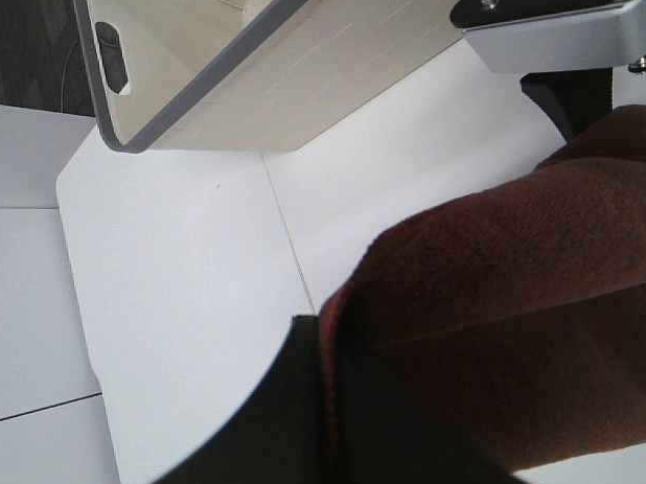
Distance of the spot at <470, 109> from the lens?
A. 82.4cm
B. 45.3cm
B
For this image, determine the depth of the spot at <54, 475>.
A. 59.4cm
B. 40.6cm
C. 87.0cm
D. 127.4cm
C
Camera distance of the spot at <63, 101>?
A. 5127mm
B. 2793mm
B
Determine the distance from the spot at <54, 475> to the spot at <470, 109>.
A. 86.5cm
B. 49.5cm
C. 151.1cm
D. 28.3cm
A
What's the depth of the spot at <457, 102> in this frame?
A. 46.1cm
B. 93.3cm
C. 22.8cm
A
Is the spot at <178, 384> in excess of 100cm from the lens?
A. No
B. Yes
A
